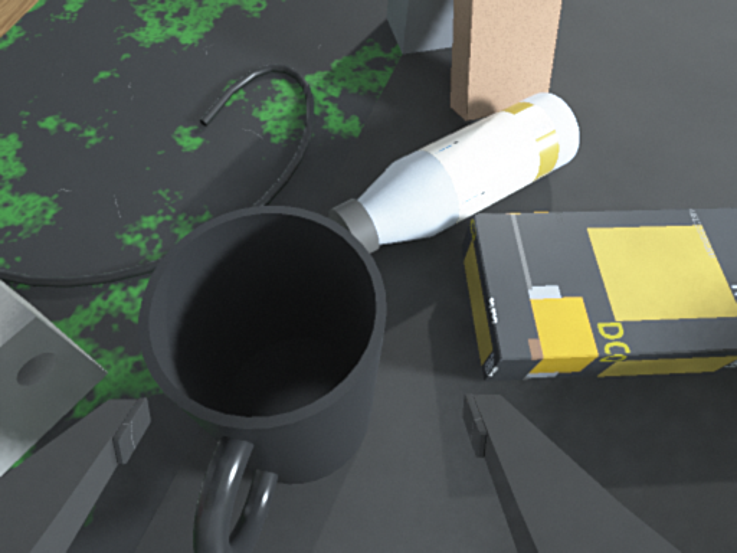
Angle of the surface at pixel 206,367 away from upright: 0 degrees
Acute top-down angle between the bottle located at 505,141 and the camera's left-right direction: 33 degrees
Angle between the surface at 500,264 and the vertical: 90 degrees
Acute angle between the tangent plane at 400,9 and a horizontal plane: 89 degrees
